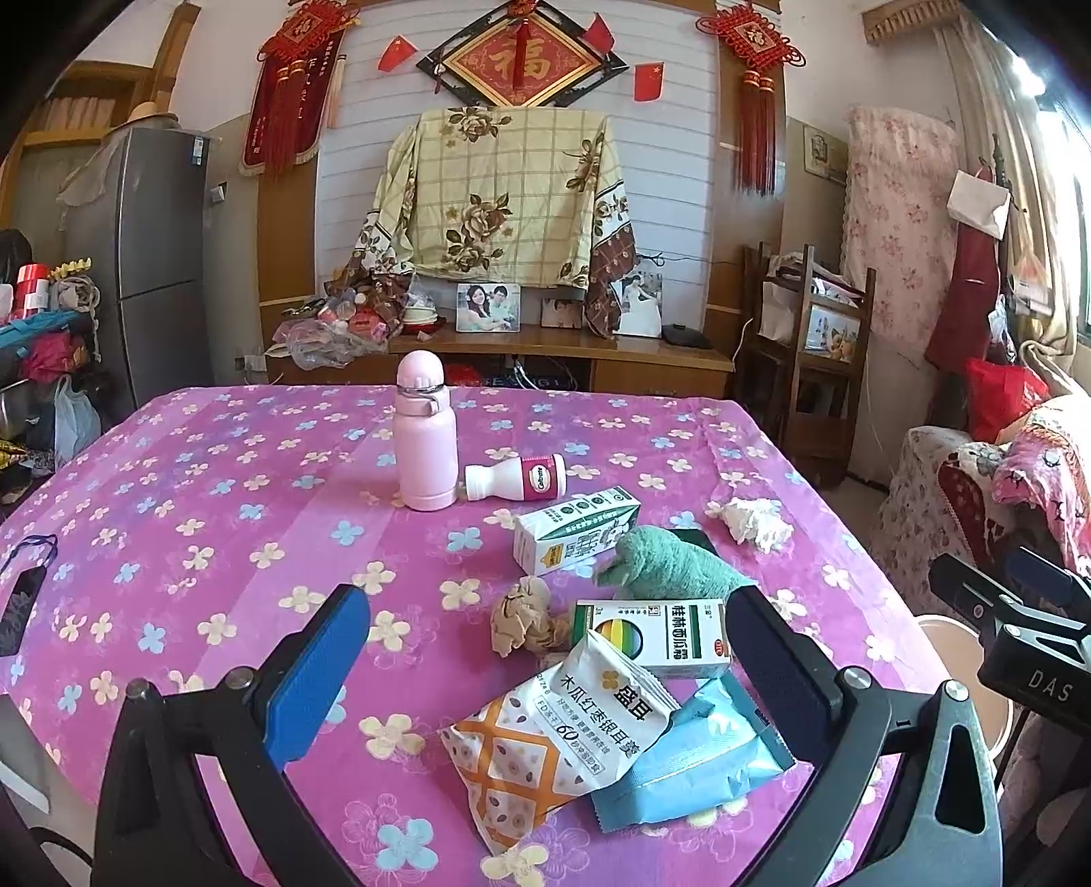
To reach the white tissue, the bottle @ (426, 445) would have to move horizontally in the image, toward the right.
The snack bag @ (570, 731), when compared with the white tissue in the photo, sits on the left.
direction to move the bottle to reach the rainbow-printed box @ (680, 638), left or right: right
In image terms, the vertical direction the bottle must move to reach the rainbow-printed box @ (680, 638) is down.
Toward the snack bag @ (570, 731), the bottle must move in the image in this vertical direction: down.
